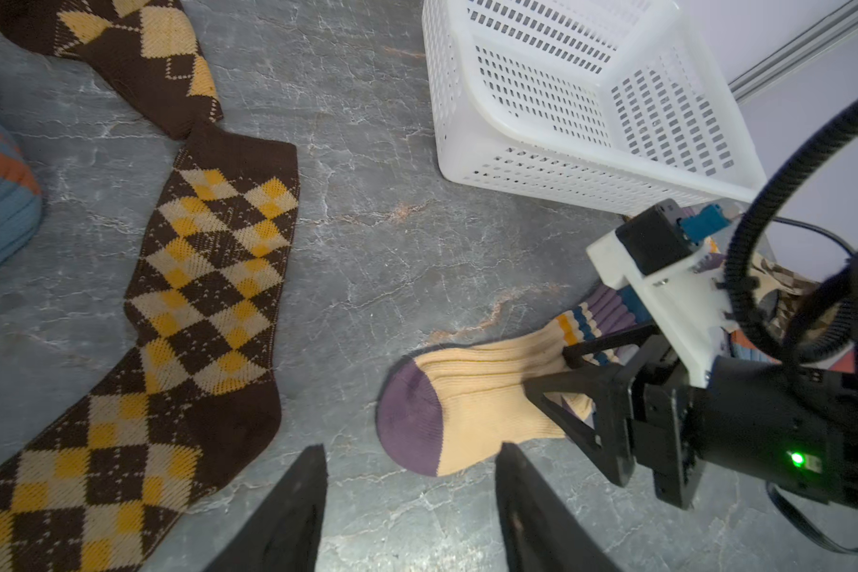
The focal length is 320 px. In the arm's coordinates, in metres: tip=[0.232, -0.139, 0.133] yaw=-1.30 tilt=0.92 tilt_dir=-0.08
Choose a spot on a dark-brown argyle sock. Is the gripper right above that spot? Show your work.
Dark-brown argyle sock: at (84, 501)
Where the gripper would land: (323, 438)
Error right in the picture ≈ -0.108 m
Error up in the picture ≈ -0.022 m
Picture right, in the arm's axes = (cos(yaw), sin(yaw)) = (cos(-1.30), sin(-1.30)) = (0.267, -0.964)
Picture up, in the arm's axes = (-sin(yaw), cos(yaw)) = (0.964, 0.267)
Move = error right · picture right + error up · picture up = -0.108 · (0.267, -0.964) + (-0.022) · (0.964, 0.267) = (-0.050, 0.098) m
Goal = tip + move = (0.232, -0.139) + (-0.050, 0.098) = (0.182, -0.041) m
Distance to move = √((-0.050)² + 0.098²) = 0.110 m
Lined up (within 0.02 m)? 0.110 ≥ 0.02, so no
